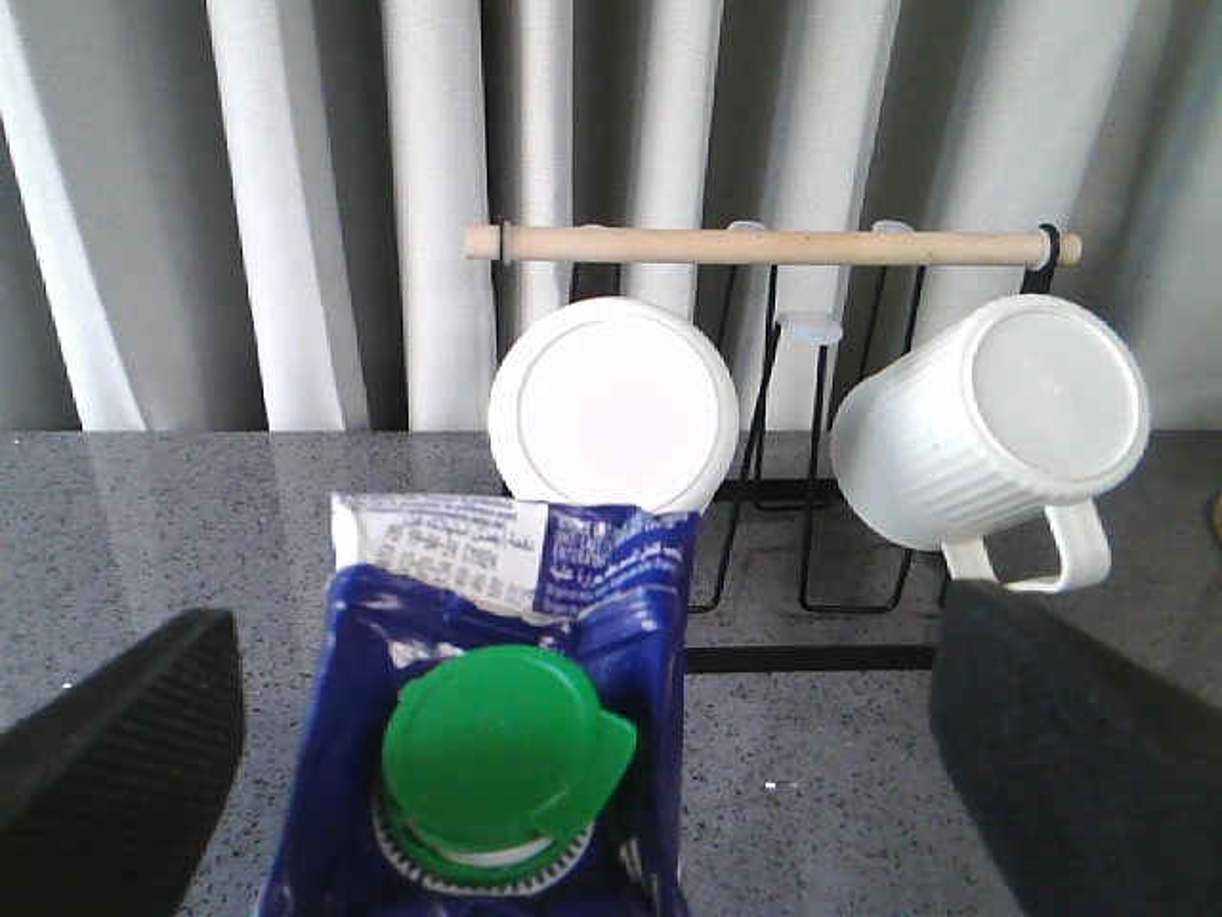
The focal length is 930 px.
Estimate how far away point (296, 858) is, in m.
0.122
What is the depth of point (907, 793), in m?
0.357
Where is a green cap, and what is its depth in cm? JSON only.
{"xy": [506, 755], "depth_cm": 13.0}
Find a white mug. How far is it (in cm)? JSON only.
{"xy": [1012, 419], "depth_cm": 32.3}
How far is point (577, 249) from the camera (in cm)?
36.8
